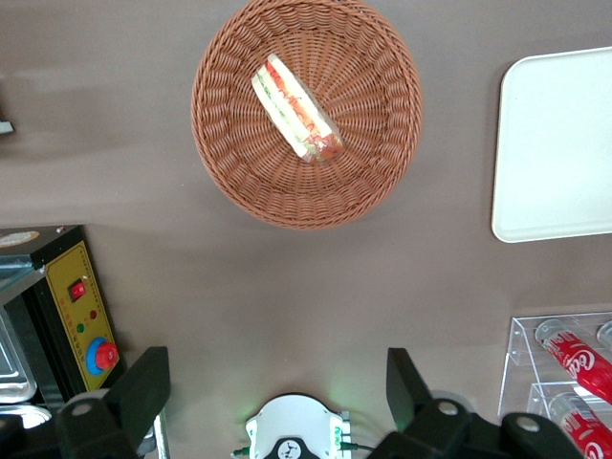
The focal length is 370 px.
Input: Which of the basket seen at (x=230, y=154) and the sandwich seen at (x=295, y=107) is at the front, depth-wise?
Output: the sandwich
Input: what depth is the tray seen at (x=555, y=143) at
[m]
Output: Estimated at 0.53 metres.
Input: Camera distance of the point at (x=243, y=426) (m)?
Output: 0.74 metres or so.
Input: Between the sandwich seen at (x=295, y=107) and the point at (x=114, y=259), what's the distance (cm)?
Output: I'd say 40 centimetres.
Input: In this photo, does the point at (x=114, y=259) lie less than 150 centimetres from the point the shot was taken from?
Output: Yes
